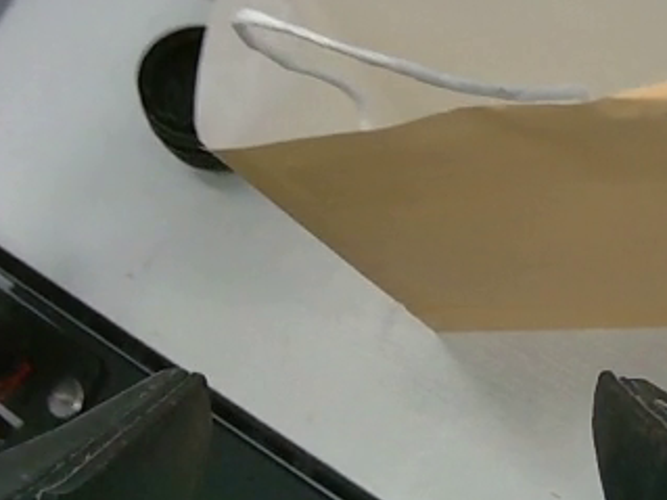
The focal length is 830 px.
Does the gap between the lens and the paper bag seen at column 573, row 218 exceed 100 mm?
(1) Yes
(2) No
1
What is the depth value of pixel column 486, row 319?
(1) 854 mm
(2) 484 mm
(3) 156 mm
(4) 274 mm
2
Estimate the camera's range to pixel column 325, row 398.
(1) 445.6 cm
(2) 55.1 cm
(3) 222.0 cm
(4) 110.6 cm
2
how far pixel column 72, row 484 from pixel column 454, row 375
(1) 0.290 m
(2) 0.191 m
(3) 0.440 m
3
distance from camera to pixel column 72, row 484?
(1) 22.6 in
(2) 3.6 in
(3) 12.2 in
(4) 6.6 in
2
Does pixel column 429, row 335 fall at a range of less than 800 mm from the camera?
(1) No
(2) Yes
2
